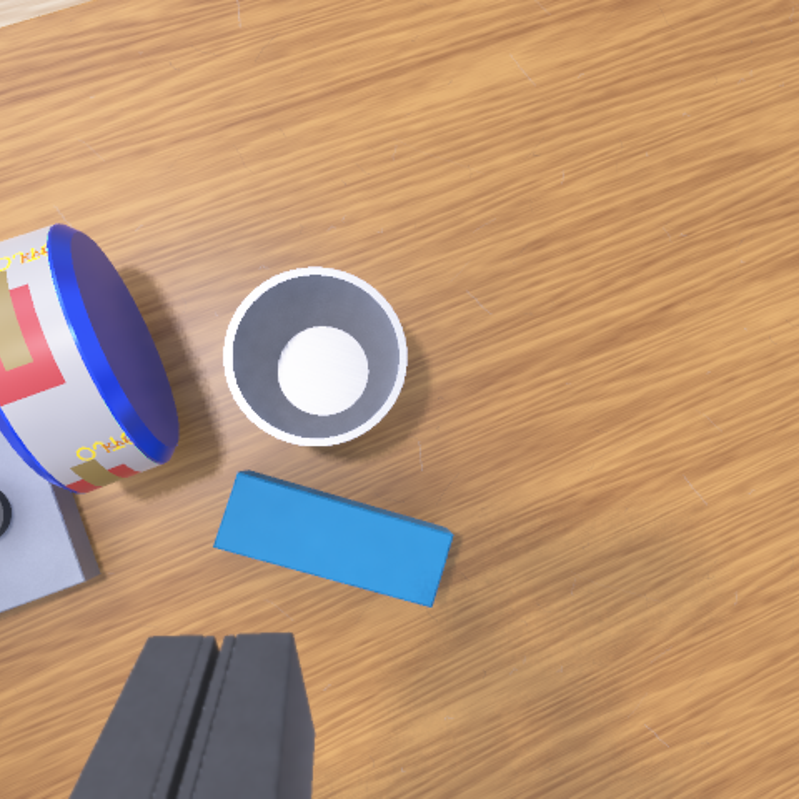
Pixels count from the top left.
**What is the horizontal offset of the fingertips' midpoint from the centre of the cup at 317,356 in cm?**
6.0

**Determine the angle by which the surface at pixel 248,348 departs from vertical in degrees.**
8

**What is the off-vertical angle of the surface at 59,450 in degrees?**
45

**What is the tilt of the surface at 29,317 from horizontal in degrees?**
8

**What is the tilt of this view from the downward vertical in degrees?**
5

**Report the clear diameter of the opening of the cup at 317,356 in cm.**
5.6

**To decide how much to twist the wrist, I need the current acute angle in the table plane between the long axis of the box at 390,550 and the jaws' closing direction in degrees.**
18

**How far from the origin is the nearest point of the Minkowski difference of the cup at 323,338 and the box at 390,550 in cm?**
1.7

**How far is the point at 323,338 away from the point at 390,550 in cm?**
8.9

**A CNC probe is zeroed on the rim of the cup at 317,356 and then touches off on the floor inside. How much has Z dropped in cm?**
4.9

